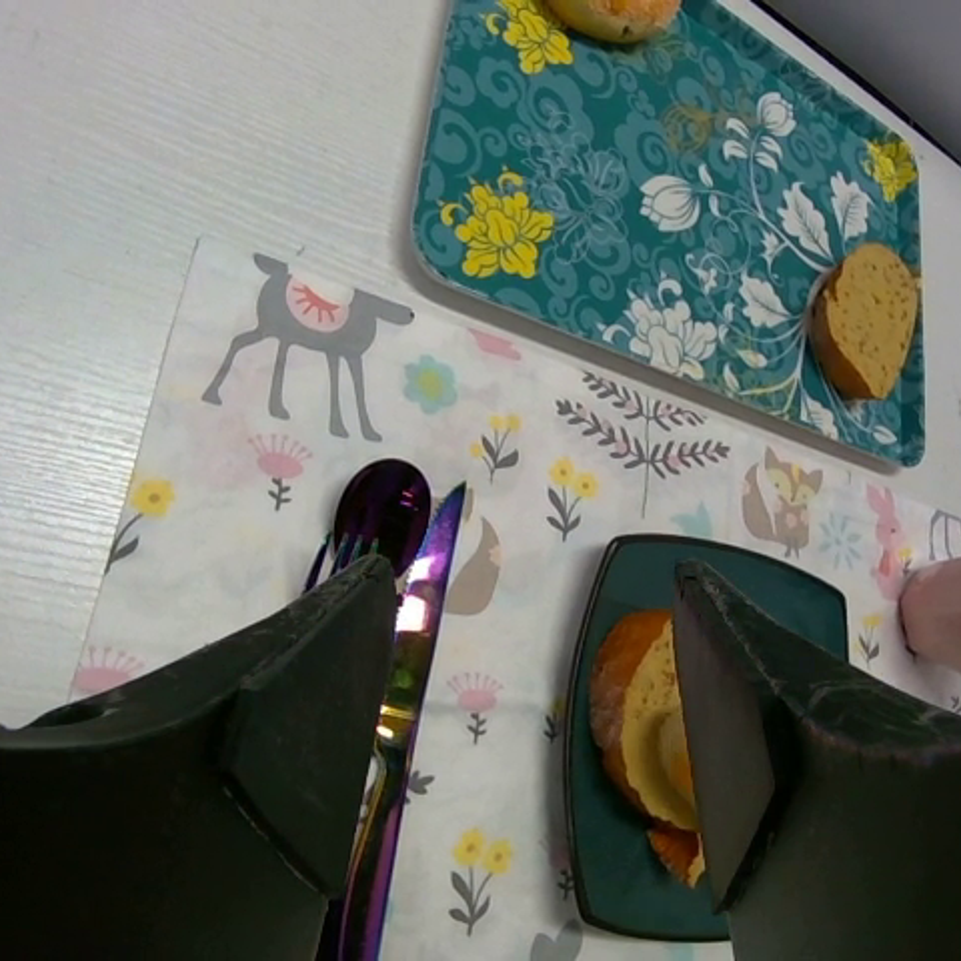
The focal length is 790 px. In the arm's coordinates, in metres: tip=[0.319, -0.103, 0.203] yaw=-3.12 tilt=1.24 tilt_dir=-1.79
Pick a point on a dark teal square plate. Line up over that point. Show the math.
Dark teal square plate: pixel (625, 891)
Going straight down, the gripper lands at: (267, 644)
Gap right in the image ≈ 0.156 m
Gap up in the image ≈ -0.099 m
Image right, in the arm's axes = (cos(yaw), sin(yaw)) = (cos(-3.12), sin(-3.12)) = (-1.000, -0.022)
Image up, in the arm's axes = (-sin(yaw), cos(yaw)) = (0.022, -1.000)
Move = gap right · image right + gap up · image up = 0.156 · (-1.000, -0.022) + (-0.099) · (0.022, -1.000) = (-0.158, 0.096) m
Goal = tip + move = (0.319, -0.103) + (-0.158, 0.096) = (0.161, -0.007) m
Length of the move = √((-0.158)² + 0.096²) = 0.185 m
Lined up before moving (within 0.02 m)? 0.185 ≥ 0.02, so no
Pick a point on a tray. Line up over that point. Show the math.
Tray: pixel (651, 199)
Going straight down, the gripper lands at: (267, 644)
Gap right in the image ≈ 0.182 m
Gap up in the image ≈ 0.260 m
Image right, in the arm's axes = (cos(yaw), sin(yaw)) = (cos(-3.12), sin(-3.12)) = (-1.000, -0.022)
Image up, in the arm's axes = (-sin(yaw), cos(yaw)) = (0.022, -1.000)
Move = gap right · image right + gap up · image up = 0.182 · (-1.000, -0.022) + 0.260 · (0.022, -1.000) = (-0.176, -0.264) m
Goal = tip + move = (0.319, -0.103) + (-0.176, -0.264) = (0.143, -0.367) m
Length of the move = √((-0.176)² + (-0.264)²) = 0.317 m
Lined up before moving (within 0.02 m)? 0.317 ≥ 0.02, so no
